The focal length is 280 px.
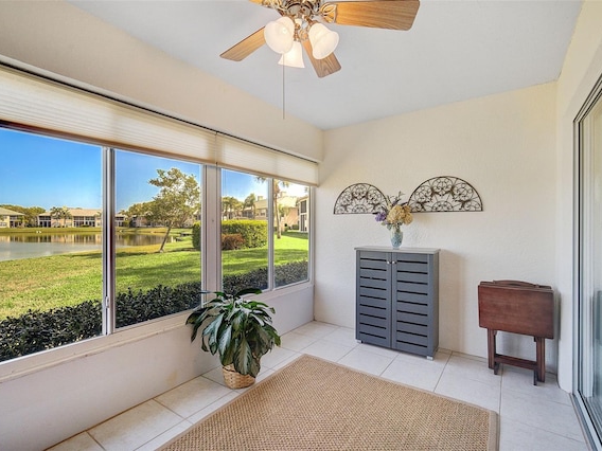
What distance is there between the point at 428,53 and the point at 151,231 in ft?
8.09

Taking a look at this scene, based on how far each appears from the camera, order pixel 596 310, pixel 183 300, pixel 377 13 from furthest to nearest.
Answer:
pixel 183 300, pixel 596 310, pixel 377 13

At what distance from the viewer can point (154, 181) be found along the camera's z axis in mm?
2245

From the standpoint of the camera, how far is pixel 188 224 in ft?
8.07

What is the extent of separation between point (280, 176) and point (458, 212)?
1934 mm

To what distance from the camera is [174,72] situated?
213 cm

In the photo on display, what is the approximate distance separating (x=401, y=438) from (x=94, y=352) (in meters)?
1.98

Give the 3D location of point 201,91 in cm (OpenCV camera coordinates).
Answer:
(-81, -110, 232)

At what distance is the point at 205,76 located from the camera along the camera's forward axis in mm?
2340

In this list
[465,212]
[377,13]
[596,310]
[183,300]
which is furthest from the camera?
[465,212]

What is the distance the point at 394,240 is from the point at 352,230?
668mm

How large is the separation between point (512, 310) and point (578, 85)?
1.68 m

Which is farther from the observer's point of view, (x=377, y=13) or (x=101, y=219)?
(x=101, y=219)

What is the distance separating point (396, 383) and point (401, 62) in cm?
253

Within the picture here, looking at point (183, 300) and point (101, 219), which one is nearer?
point (101, 219)

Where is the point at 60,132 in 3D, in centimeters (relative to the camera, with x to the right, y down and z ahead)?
(-140, -54, 165)

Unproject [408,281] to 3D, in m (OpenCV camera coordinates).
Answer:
(1.06, 0.55, 2.81)

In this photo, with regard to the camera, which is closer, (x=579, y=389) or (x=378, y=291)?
(x=579, y=389)

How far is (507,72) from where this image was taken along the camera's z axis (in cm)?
233

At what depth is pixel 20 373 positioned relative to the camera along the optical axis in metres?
1.53

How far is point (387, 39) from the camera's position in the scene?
1897mm

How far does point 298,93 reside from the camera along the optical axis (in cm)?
272

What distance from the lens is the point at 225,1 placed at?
1.58 m
